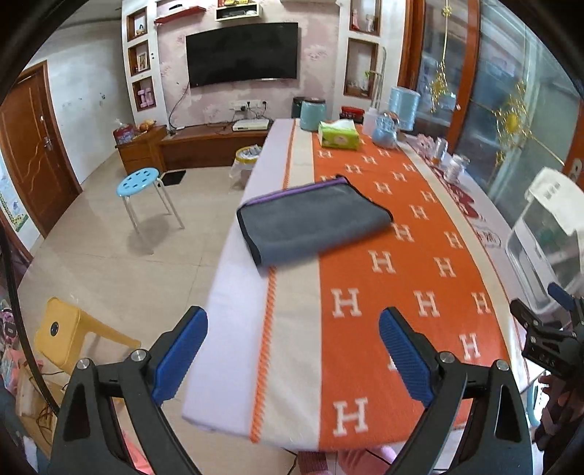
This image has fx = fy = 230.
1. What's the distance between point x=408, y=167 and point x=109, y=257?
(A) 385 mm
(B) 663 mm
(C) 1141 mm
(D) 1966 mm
D
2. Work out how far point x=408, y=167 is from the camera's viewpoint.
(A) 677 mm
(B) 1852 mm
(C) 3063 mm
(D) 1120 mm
A
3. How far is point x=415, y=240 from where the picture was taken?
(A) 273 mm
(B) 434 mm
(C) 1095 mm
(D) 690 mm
B
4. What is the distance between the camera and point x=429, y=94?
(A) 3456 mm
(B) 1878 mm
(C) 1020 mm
C
